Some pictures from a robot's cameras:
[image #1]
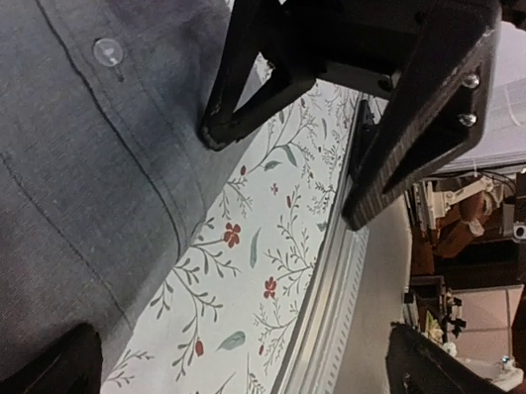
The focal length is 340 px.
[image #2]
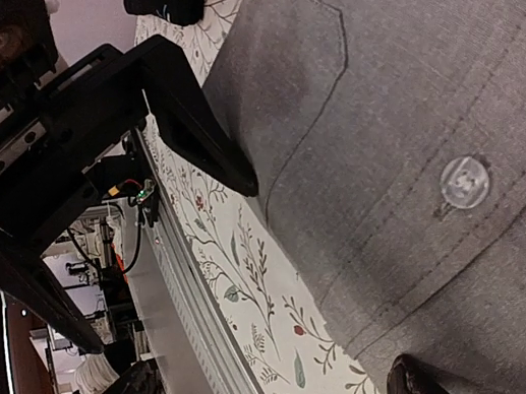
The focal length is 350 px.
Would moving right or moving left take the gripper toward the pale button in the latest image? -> right
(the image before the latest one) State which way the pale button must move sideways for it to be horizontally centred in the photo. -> right
